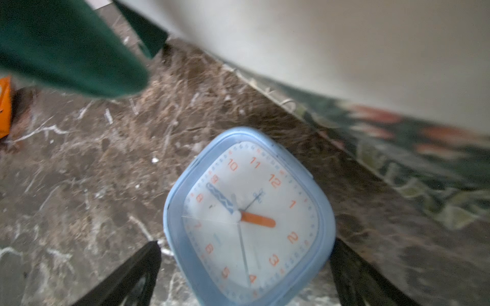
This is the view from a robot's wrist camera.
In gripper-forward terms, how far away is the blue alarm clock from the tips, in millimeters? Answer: 10 mm.
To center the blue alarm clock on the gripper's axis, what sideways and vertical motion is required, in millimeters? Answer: Move 2 mm to the right and 9 mm up to align with the blue alarm clock.
